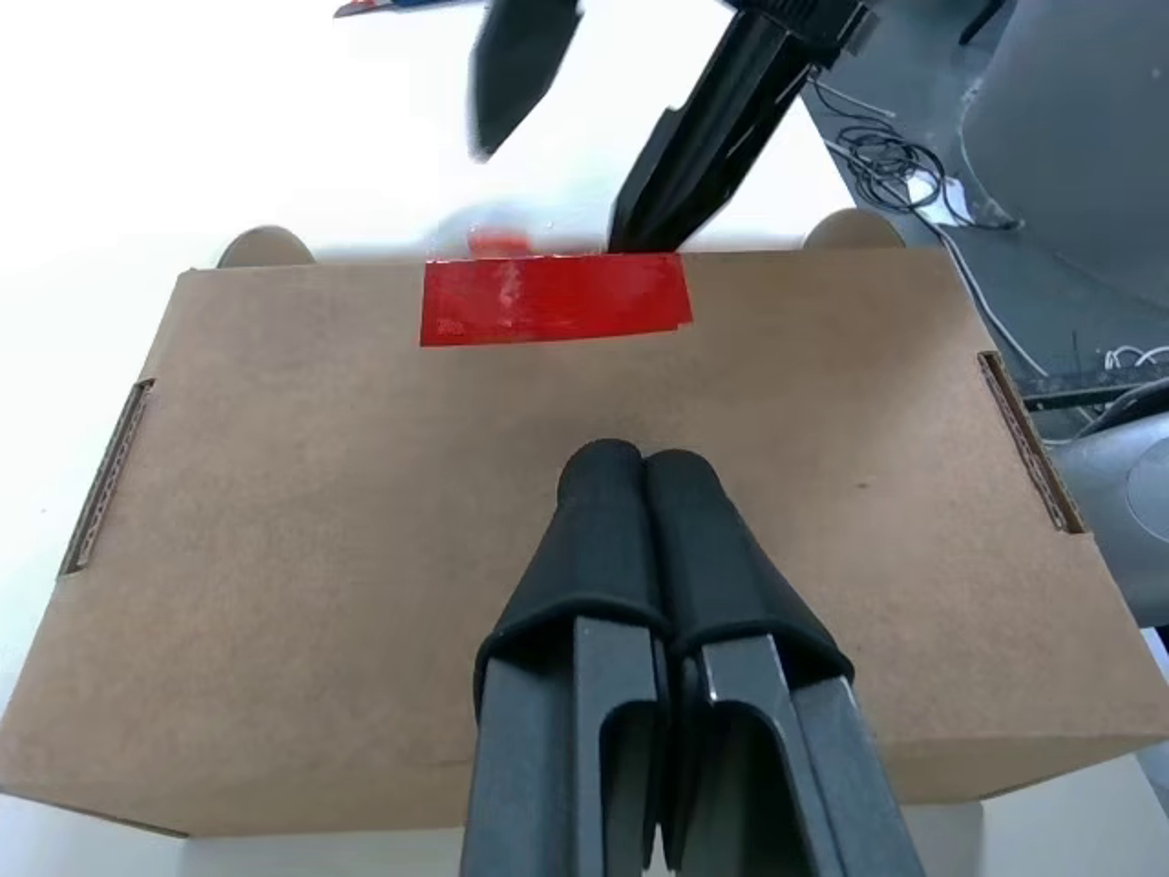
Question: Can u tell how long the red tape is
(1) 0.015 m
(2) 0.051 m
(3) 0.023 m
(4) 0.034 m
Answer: 2

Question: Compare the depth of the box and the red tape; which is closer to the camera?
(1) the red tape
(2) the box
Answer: 2

